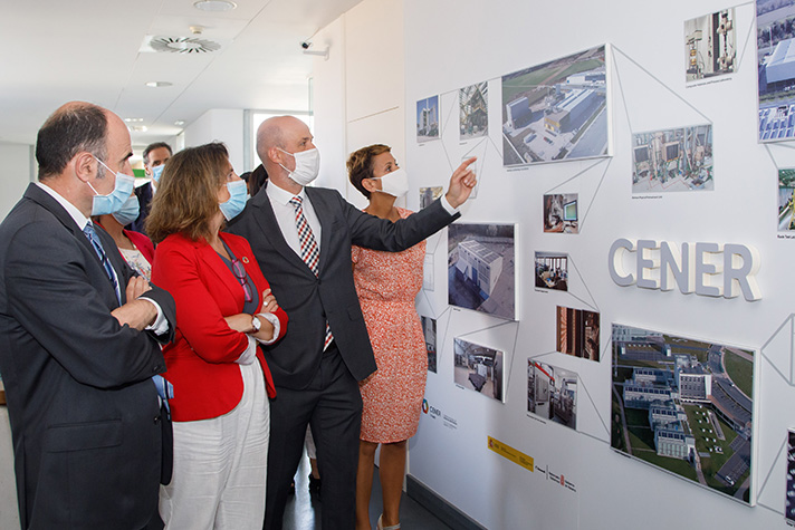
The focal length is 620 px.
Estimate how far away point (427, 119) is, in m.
3.27
